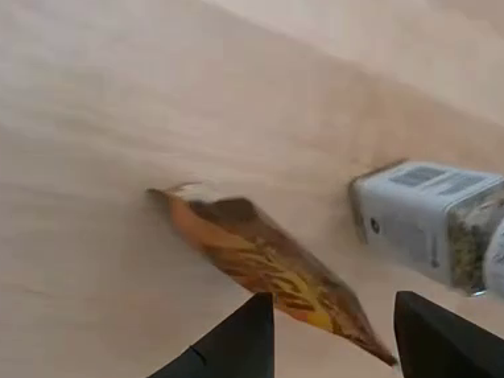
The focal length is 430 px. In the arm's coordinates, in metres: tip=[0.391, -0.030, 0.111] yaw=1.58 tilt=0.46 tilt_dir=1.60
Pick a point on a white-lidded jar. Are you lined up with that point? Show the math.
White-lidded jar: at (471, 241)
Spot straight below the gripper: (207, 207)
Gap right in the image ≈ 0.083 m
Gap up in the image ≈ -0.004 m
Image right, in the arm's axes = (cos(yaw), sin(yaw)) = (cos(1.58), sin(1.58)) = (-0.009, 1.000)
Image up, in the arm's axes = (-sin(yaw), cos(yaw)) = (-1.000, -0.009)
Move = gap right × image right + gap up × image up = 0.083 × (-0.009, 1.000) + (-0.004) × (-1.000, -0.009) = (0.003, 0.083) m
Goal = tip + move = (0.391, -0.030) + (0.003, 0.083) = (0.394, 0.053) m
Length of the move = √(0.003² + 0.083²) = 0.083 m
Lined up (within 0.02 m)? 0.083 ≥ 0.02, so no
